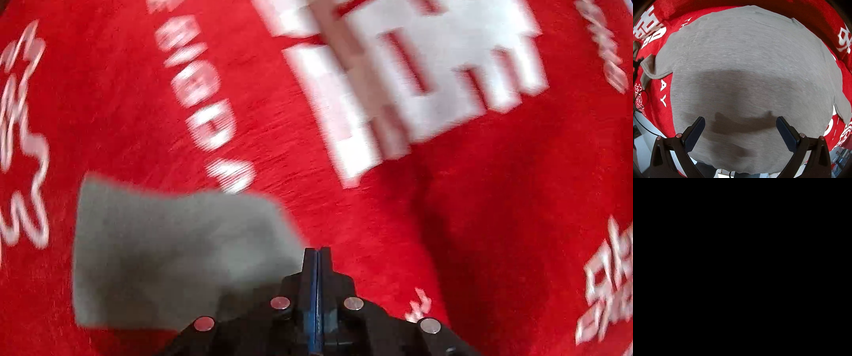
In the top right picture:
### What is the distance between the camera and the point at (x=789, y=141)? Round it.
7 cm

